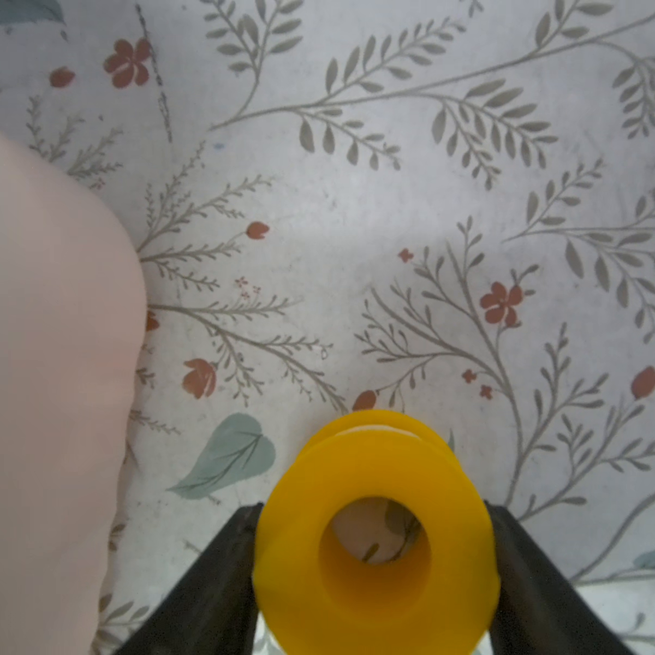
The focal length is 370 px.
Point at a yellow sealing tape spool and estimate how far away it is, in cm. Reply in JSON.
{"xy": [337, 606], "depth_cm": 8.7}
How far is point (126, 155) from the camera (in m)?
0.121
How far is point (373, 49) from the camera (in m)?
0.120
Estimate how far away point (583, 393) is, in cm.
11.2
